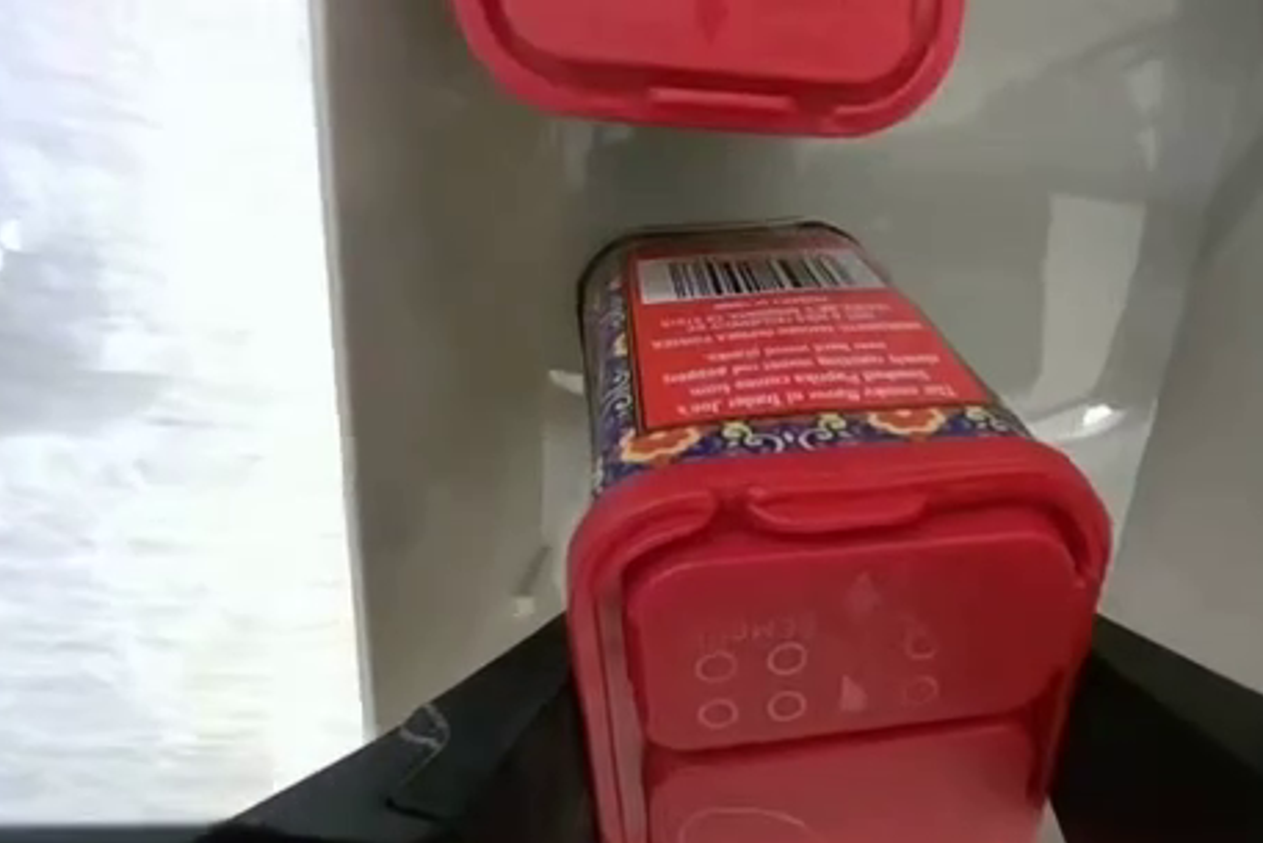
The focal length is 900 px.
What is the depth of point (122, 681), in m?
0.210
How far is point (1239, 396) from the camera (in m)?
0.159
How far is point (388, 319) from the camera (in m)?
0.119
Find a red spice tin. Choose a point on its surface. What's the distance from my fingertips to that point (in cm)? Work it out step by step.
Where the fingertips would meet: pixel (839, 643), depth ≈ 10.9 cm
Red spice tin: pixel (827, 659), depth ≈ 8.4 cm
Ahead = object depth - fingertip depth = 8.4 - 10.9 = -2.5 cm
Right of the fingertips ≈ -0.3 cm
Down from the fingertips ≈ -0.3 cm
Distance = √(ahead² + right² + down²) = √((-2.5)² + (-0.3)² + (-0.3)²) = 2.5 cm
